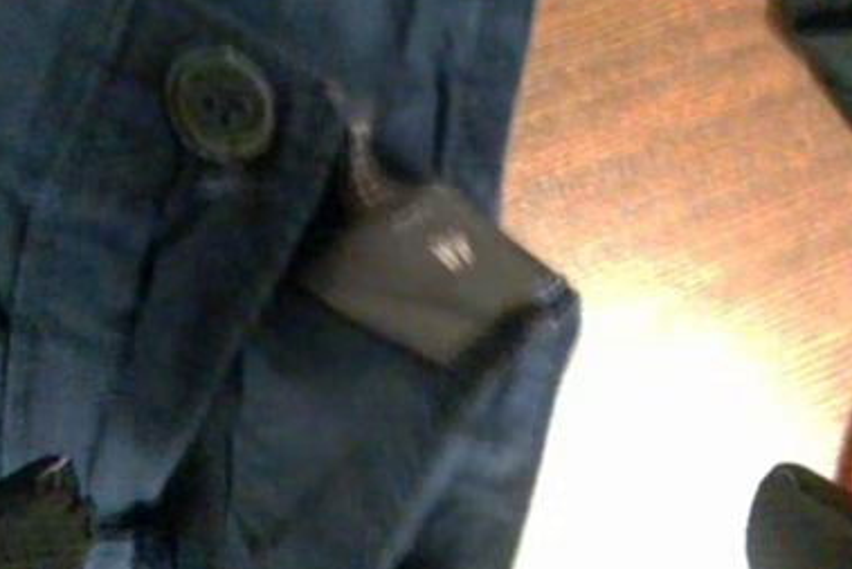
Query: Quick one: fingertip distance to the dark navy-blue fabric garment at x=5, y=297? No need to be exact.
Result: 4 inches
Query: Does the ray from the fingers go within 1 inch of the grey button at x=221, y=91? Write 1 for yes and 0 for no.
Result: 0
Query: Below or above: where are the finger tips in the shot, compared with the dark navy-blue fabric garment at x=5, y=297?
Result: below
